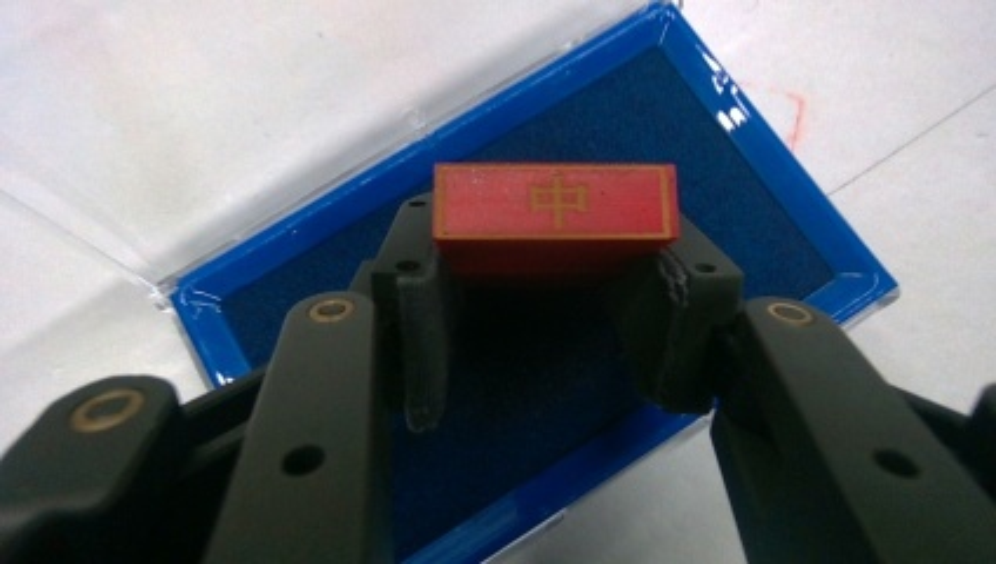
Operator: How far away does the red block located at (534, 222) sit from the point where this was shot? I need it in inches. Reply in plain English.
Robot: The z-distance from the camera to the red block located at (534, 222) is 3.0 inches.
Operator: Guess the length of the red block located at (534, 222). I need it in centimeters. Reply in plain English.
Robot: The actual length of the red block located at (534, 222) is close to 3.6 centimeters.
